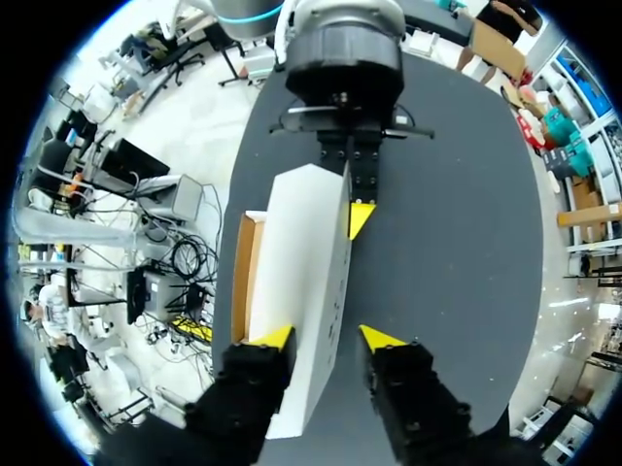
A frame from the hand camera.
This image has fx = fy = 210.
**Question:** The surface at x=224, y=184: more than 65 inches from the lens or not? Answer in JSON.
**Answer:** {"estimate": false}

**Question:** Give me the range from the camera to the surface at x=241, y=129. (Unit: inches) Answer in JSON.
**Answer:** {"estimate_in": 45.2}

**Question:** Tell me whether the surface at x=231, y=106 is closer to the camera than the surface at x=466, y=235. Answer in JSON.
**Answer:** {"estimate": false}

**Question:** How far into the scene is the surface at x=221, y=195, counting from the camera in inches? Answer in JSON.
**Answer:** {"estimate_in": 39.5}

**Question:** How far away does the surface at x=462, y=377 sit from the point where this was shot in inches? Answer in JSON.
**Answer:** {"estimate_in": 10.4}

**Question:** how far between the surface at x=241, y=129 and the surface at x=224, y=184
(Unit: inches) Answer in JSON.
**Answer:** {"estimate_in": 19.1}

